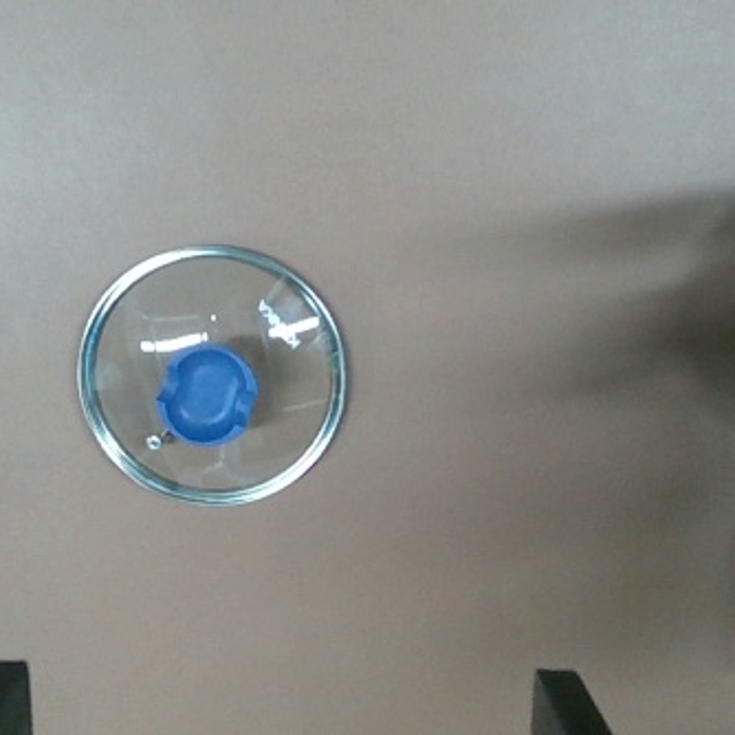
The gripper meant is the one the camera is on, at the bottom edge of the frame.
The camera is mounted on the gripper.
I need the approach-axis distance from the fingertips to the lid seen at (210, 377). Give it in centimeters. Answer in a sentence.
Along the gripper's pointing direction, the lid seen at (210, 377) lies ahead of the fingertips by 35 centimeters.
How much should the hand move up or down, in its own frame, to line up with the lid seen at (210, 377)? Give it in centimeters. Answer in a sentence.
The gripper's vertical error to the lid seen at (210, 377), expressed in its own frame, is 4 centimeters up.
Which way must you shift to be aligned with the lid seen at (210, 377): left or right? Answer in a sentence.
Relative to the gripper, the lid seen at (210, 377) is on the left.
